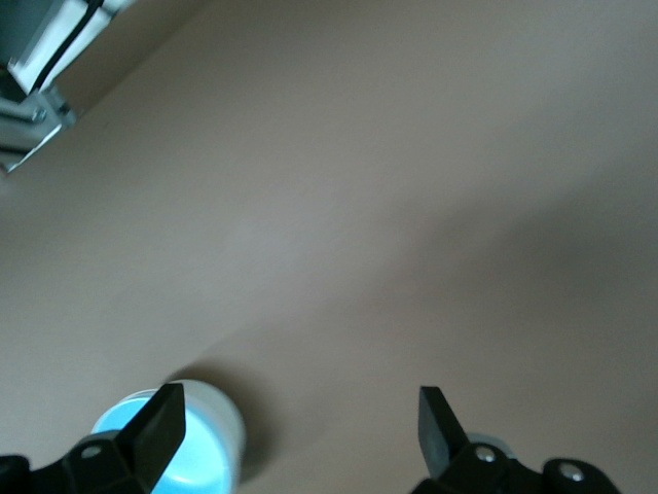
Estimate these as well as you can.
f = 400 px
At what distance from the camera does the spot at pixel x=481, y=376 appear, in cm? roughly 32.2 centimeters
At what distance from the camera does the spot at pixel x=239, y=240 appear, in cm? roughly 34.4 centimeters
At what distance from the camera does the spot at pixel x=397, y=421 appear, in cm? roughly 33.7 centimeters
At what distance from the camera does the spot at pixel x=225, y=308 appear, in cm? roughly 35.1 centimeters
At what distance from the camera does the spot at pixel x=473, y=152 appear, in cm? roughly 30.6 centimeters
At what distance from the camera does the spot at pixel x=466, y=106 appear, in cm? roughly 30.4 centimeters
